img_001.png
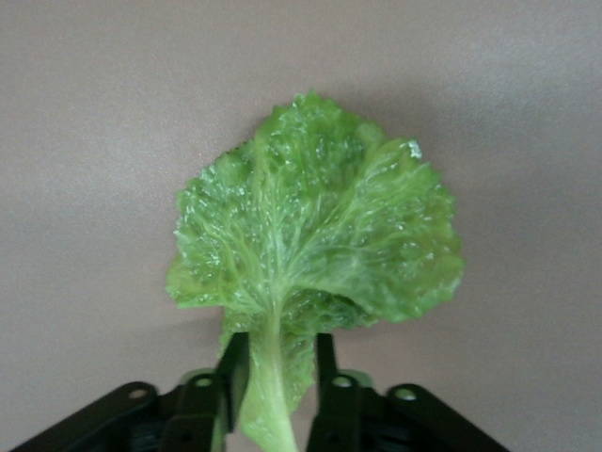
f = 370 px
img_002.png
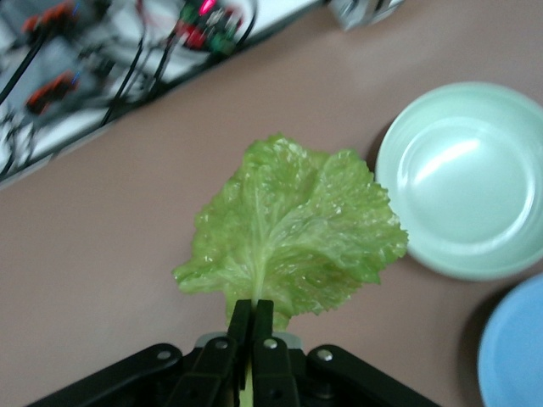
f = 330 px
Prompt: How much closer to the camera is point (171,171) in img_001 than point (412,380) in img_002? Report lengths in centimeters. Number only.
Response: 17

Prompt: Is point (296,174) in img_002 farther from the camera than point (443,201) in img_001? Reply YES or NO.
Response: YES

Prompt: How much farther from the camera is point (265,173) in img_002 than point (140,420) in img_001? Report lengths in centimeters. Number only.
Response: 7

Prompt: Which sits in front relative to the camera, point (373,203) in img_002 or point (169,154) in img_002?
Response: point (373,203) in img_002

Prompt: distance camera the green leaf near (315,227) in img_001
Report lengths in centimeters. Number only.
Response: 16

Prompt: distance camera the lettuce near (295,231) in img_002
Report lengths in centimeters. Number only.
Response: 16

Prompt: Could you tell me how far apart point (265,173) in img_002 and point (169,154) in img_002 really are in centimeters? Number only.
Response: 23

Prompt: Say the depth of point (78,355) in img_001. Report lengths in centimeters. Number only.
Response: 19

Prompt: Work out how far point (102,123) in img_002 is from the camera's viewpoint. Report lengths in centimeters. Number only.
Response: 38

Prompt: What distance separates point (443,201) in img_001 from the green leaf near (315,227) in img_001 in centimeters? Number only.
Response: 6

